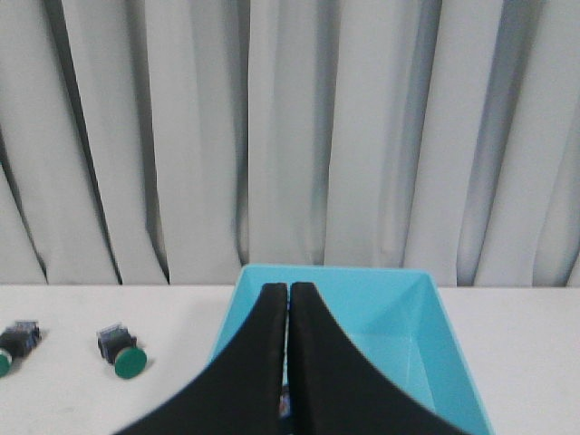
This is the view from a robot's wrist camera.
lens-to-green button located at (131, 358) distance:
532 mm
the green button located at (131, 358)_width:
34 mm
